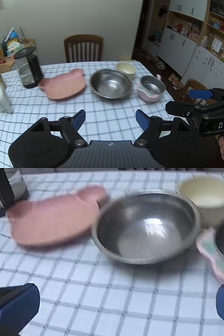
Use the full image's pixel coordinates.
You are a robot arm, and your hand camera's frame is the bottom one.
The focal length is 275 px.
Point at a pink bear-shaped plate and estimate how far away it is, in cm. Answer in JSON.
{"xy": [56, 220], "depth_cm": 59.9}
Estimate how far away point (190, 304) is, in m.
0.390
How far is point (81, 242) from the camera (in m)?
0.533
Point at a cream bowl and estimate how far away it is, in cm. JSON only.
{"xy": [208, 195], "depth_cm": 56.9}
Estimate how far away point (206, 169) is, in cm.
135.0
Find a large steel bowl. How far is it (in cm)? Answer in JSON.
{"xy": [147, 228], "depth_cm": 53.7}
